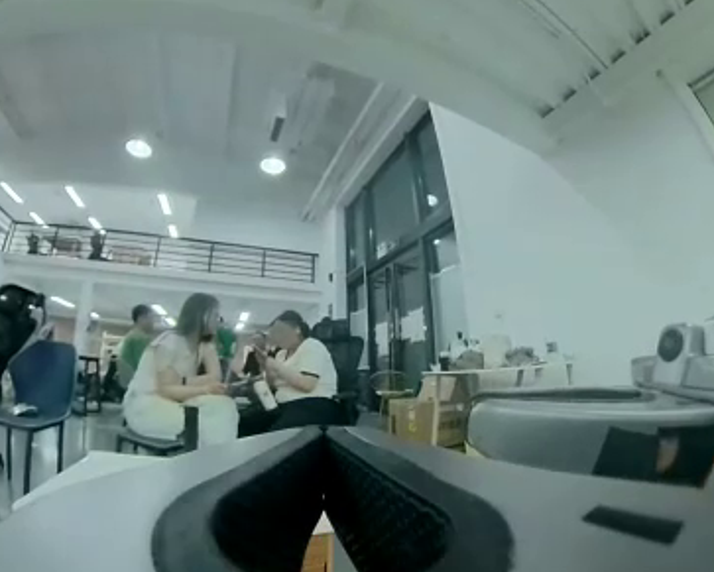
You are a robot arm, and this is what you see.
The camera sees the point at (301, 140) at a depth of 5.38 metres.
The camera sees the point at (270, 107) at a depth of 4.43 metres.
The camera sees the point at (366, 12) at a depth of 1.30 metres.
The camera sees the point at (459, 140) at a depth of 3.19 metres.
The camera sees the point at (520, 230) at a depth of 2.50 metres.
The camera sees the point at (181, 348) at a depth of 1.30 metres.
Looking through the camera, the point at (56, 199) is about 4.43 metres away.
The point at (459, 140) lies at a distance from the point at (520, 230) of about 1.39 metres.
